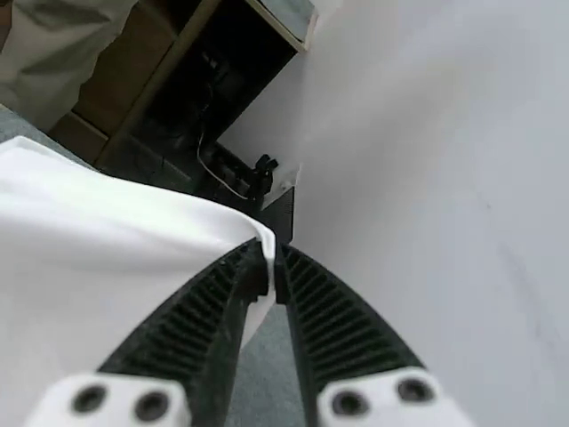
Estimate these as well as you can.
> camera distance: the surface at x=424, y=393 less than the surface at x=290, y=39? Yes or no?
Yes
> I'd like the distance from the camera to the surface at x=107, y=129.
111.6 centimeters
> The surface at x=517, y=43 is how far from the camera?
81.9 centimeters
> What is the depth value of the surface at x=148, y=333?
9.3 centimeters
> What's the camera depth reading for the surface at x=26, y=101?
61.0 centimeters
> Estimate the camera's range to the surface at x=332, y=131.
125.9 centimeters
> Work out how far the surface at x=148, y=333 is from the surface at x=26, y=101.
65.4 centimeters
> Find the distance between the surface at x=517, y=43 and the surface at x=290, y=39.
72.6 centimeters
